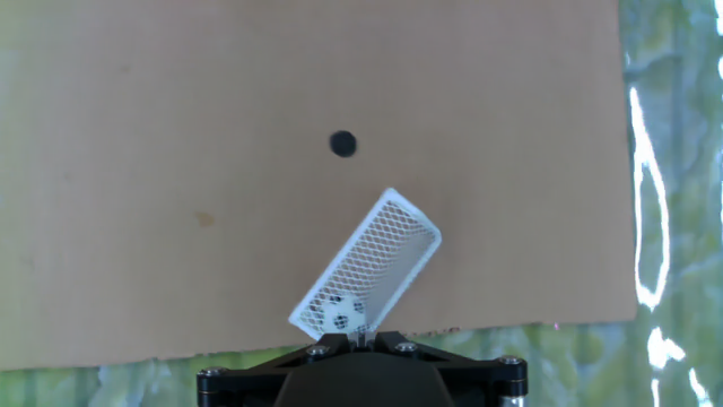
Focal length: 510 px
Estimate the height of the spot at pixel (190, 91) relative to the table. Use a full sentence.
Relative to the table, the height of the spot at pixel (190, 91) is 0.0 centimetres.
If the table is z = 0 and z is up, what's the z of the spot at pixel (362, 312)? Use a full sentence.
Measured up from the table, the spot at pixel (362, 312) is at 1.6 centimetres.
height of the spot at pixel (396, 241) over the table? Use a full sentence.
Measured up from the table, the spot at pixel (396, 241) is at 1.7 centimetres.
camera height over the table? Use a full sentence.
The lens's height over the table is 40.7 centimetres.
